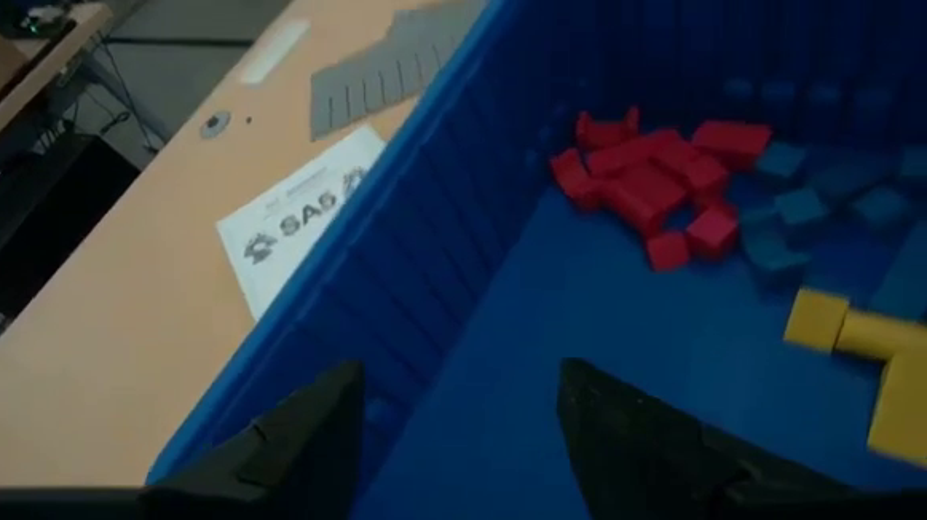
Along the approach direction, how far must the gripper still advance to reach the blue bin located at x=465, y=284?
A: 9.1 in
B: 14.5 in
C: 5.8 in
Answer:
B
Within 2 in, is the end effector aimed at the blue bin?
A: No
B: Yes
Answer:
A
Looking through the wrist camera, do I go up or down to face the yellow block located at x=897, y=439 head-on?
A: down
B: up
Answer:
A
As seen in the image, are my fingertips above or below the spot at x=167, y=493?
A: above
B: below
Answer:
A
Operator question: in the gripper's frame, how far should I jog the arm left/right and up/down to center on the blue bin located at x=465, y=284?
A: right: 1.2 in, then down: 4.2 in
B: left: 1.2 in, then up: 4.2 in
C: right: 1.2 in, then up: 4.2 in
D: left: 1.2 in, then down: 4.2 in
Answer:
A
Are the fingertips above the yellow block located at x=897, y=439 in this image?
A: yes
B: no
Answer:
A
